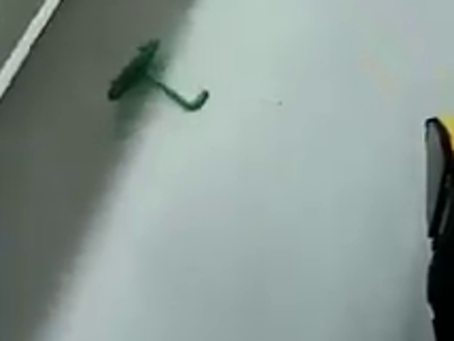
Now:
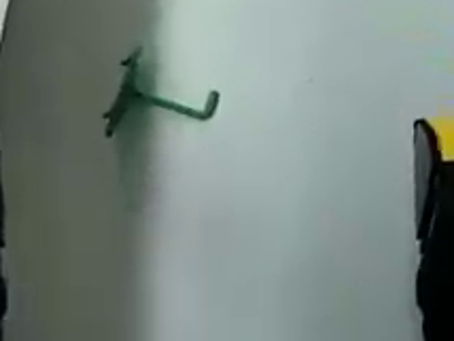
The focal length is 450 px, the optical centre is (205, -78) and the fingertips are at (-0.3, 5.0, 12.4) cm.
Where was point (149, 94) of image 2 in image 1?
[155, 79]
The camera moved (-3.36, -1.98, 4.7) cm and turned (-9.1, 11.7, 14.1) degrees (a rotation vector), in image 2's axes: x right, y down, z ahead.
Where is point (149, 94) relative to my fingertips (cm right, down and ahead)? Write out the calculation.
Match in image 1: (155, 79)
Lens distortion: large, but it has little effect on this depth
With the camera's turn undone = (155, 79) rotated by (9.1, -11.7, -14.1) degrees = (95, 25)
Disparity in y = 25 - 94 = -69 px
Pixels from centre = 25 - (-78) = 103 px
Depth = (focal length * move down - pixels from centre * move ahead) / disparity = (450 * (-1.98) - 103 * 4.7) / (-69) = (-891 - 484.1) / (-69) = -1375.1 / (-69) = 19.9 cm
Right of the camera: about -2.6 cm
Down from the camera: about 8.1 cm
Offset = (right, down, depth) - fingertips = (-2.6, 8.1, 19.9) - (-0.3, 5.0, 12.4) = (-2.3, 3.1, 7.5) cm
Between the fingers? no
